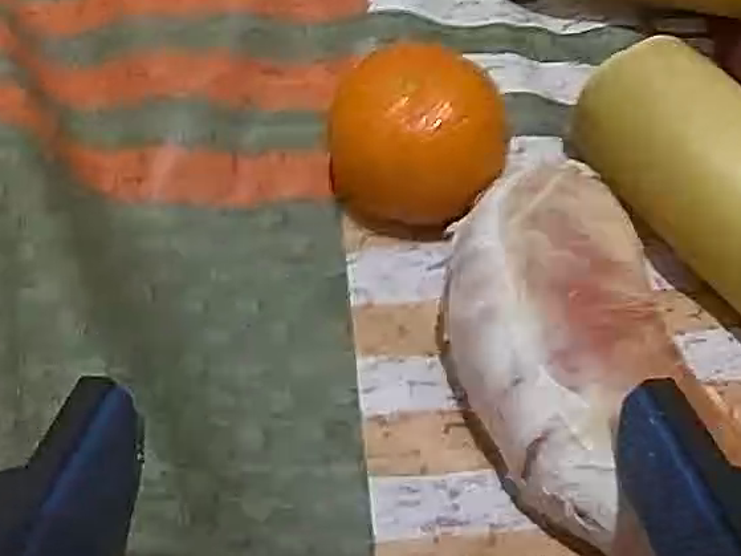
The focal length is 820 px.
Input: To move the pomelo wedge away from the middle of the image, do I slide it right or left?
1) right 2) left
Output: 1
Input: Is a rightward sweep from the image centre the one that risks meeting the pomelo wedge?
1) yes 2) no
Output: 1
